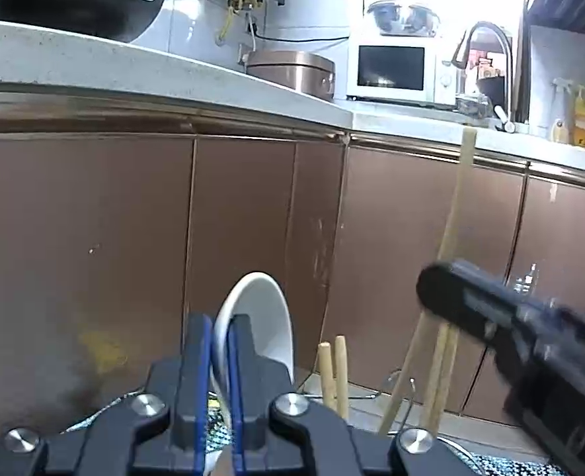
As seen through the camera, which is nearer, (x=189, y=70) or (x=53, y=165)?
(x=53, y=165)

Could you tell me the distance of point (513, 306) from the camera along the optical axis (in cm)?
11.3

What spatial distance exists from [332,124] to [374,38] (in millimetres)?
795

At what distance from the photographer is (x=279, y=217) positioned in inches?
27.33

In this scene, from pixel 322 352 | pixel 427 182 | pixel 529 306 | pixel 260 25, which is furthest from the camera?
pixel 260 25

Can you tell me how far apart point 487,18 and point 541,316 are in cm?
158.0

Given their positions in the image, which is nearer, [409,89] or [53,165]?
[53,165]

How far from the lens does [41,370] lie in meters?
0.299

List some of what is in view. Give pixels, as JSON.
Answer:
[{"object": "glossy white spoon", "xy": [259, 322]}]

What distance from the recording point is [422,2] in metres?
1.327

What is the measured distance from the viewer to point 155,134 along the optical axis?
0.376 metres

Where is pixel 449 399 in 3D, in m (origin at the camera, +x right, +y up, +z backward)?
(0.437, -0.431, -0.982)

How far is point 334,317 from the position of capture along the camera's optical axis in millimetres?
1086

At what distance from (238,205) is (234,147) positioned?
0.272 feet

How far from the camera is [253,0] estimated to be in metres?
1.377

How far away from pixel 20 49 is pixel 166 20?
1.024 metres

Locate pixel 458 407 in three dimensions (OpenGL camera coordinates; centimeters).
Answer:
(46.6, -45.4, -97.4)

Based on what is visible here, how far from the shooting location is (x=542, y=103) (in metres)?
1.213
